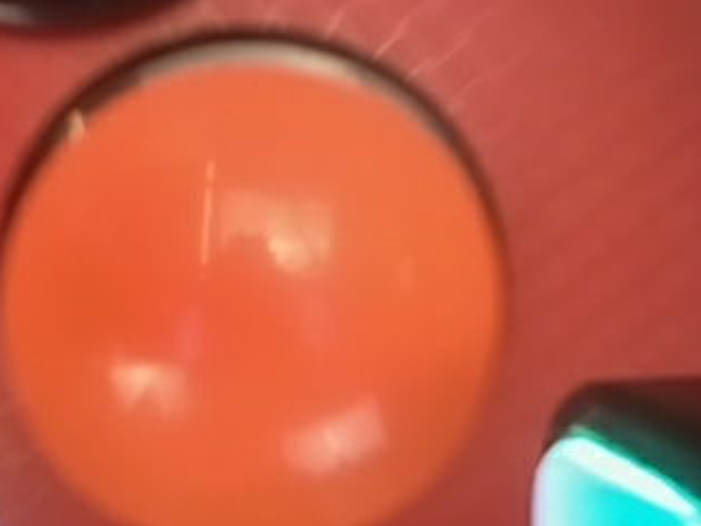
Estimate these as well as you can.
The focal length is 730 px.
1. What distance separates the surface at [242, 425] from the camera? Measure in m.
approx. 0.105 m
2. Along the viewing direction, how far away is the surface at [226, 213]? Measure in m.
approx. 0.101 m
3. What's the distance from my viewpoint to the surface at [480, 91]? Measure in m.
approx. 0.135 m
